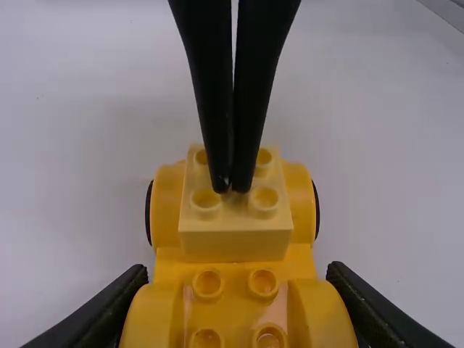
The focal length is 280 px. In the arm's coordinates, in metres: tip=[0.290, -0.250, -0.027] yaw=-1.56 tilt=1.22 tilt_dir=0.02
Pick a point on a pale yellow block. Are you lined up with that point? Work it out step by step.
Pale yellow block: pixel (235, 235)
Spot straight below the gripper: (239, 279)
Gap right in the image ≈ 0.000 m
Gap up in the image ≈ 0.001 m
Image right, in the arm's axes = (cos(yaw), sin(yaw)) = (cos(-1.56), sin(-1.56)) = (0.011, -1.000)
Image up, in the arm's axes = (-sin(yaw), cos(yaw)) = (1.000, 0.011)
Move = gap right × image right + gap up × image up = 0.000 × (0.011, -1.000) + 0.001 × (1.000, 0.011) = (0.001, 0.000) m
Goal = tip + move = (0.290, -0.250) + (0.001, 0.000) = (0.291, -0.250) m
Distance to move = √(0.001² + 0.000²) = 0.001 m
Lined up (within 0.02 m)? 0.001 < 0.02, so yes
